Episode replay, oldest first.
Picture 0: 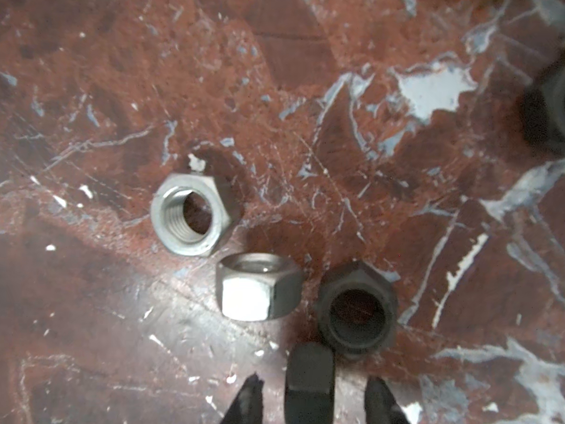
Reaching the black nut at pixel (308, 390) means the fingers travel 0.001 metres right, 0.006 metres up and 0.003 metres back.
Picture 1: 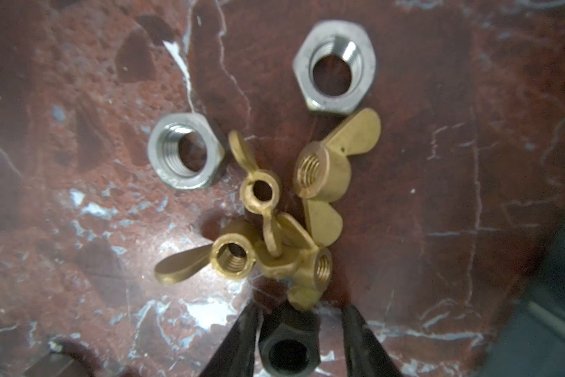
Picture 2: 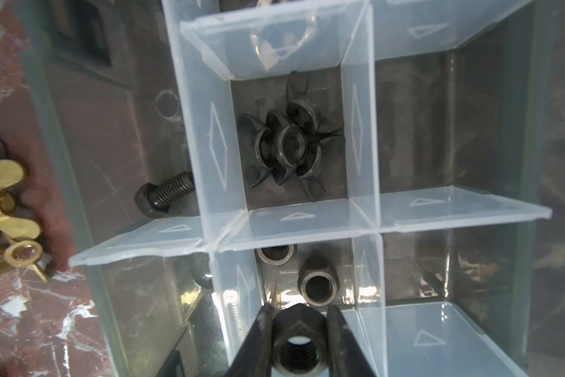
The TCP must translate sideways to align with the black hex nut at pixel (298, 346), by 0.002 metres right.
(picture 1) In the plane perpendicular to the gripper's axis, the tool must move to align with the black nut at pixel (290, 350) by 0.002 metres left and 0.009 metres down.
